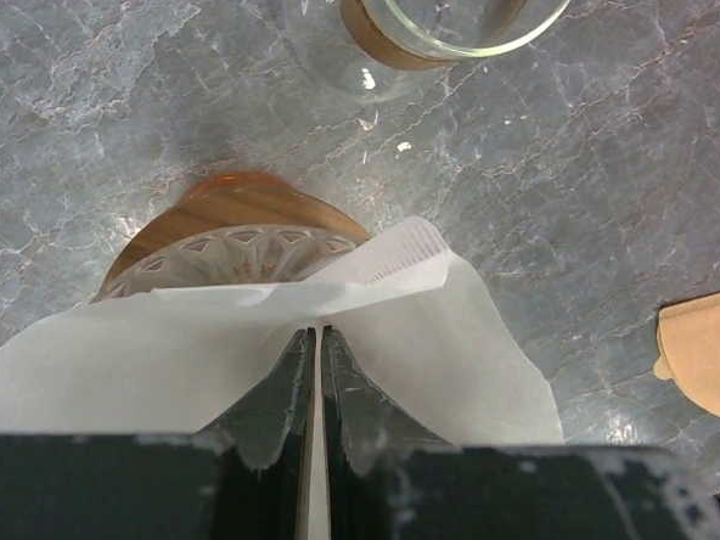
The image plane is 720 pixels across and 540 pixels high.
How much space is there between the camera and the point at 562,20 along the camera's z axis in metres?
0.305

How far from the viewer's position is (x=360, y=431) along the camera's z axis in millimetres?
76

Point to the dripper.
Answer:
(230, 229)

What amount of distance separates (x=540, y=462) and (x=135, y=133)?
0.278 meters

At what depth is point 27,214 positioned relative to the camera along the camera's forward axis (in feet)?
0.862

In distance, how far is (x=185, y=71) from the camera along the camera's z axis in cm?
26.4

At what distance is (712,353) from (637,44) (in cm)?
22.4

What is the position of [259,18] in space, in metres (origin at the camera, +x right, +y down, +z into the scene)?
(-0.052, -0.129, 0.266)

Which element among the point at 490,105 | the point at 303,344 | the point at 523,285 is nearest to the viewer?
the point at 303,344

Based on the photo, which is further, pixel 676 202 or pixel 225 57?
pixel 676 202

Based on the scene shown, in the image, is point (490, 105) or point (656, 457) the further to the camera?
point (490, 105)

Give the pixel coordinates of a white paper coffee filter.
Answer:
(155, 369)

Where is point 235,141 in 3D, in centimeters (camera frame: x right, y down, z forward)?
(-6.7, -6.9, 27.9)

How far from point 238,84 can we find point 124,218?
94 millimetres

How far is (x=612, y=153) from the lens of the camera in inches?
13.19

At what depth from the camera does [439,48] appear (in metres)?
0.161

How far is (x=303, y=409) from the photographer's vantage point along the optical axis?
0.090m

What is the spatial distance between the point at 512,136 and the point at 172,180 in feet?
0.647

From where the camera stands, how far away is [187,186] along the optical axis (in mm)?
279
